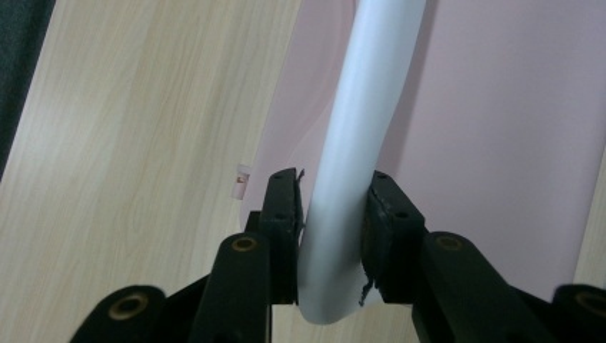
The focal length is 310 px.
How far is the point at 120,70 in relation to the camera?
1.090 ft

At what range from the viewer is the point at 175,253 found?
0.312 meters

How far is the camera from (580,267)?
0.270 meters

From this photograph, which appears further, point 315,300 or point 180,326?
point 315,300

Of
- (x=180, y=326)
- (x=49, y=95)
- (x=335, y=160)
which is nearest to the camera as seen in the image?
(x=180, y=326)

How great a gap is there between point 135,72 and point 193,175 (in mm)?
131

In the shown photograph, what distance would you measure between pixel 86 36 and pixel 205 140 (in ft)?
0.605

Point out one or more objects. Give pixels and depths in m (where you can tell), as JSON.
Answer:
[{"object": "white handle", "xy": [358, 143], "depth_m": 0.085}, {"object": "pink lid", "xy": [499, 129]}]

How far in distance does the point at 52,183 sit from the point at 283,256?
0.367 m

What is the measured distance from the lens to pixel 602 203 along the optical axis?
27.2 centimetres

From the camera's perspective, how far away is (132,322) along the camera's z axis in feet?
0.175

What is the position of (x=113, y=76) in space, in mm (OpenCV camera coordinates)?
(-205, -103, 333)

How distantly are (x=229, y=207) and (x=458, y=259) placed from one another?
0.266m

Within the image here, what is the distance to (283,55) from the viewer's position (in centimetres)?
31.3

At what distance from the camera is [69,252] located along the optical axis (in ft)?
1.064

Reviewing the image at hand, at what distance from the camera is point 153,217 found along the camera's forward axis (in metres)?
0.317

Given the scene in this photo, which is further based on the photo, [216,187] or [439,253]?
[216,187]

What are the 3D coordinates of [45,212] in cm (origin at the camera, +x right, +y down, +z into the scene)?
(-27.7, 4.3, 33.0)
